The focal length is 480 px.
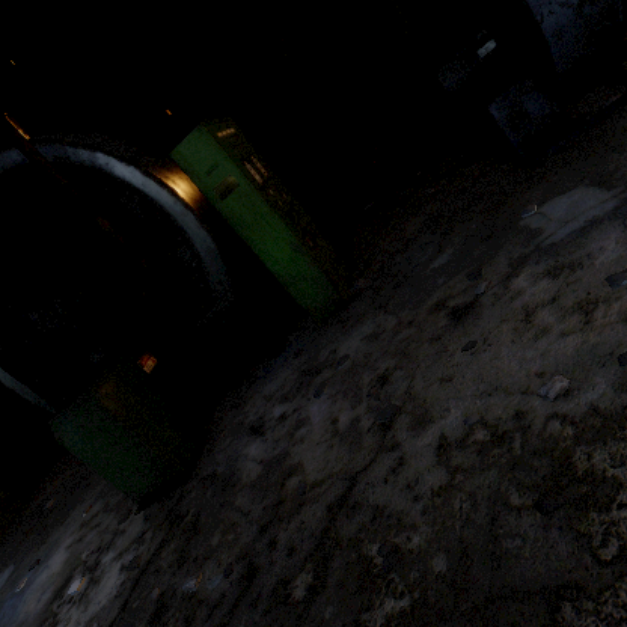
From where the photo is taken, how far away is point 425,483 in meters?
2.59

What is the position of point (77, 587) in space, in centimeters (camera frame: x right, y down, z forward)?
(-230, 268, 454)

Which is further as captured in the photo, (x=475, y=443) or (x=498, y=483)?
(x=475, y=443)

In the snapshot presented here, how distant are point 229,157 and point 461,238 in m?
2.50

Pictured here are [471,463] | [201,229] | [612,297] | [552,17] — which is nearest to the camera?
[471,463]

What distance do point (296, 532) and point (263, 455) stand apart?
47.1 inches

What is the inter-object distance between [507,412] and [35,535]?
7419 millimetres

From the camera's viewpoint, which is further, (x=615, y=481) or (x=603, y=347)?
(x=603, y=347)

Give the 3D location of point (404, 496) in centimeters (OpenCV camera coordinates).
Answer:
(51, 103, 262)

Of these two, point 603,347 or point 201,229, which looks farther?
point 201,229

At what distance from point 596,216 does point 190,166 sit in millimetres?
3751

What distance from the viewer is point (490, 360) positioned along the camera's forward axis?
3062mm

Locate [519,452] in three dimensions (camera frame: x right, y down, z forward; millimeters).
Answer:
(1023, 699, 2336)

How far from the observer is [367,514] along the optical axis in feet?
8.88

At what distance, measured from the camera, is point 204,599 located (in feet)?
10.2

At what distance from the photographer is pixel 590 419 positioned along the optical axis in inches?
87.2

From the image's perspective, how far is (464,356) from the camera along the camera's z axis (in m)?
3.29

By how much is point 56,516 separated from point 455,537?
6987 millimetres

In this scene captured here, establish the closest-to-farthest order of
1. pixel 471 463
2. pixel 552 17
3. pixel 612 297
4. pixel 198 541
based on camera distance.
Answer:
1. pixel 471 463
2. pixel 612 297
3. pixel 198 541
4. pixel 552 17

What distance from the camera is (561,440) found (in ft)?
7.31

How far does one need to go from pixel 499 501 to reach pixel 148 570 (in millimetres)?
3121

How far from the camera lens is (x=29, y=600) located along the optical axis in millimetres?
5192

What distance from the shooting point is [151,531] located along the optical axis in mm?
4468
